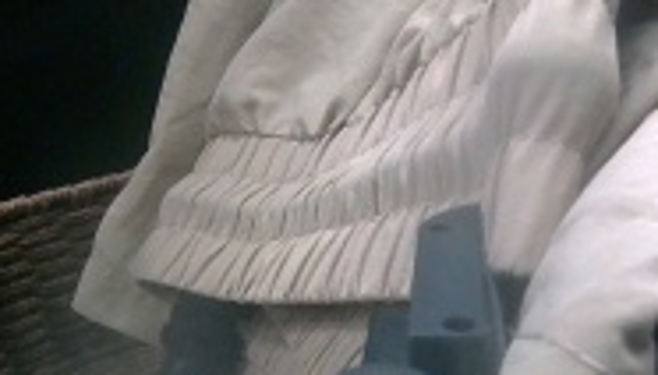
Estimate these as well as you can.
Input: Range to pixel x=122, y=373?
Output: 50.6 centimetres
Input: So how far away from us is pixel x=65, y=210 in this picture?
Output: 48.2 centimetres
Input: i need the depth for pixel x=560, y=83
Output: 9.2 centimetres
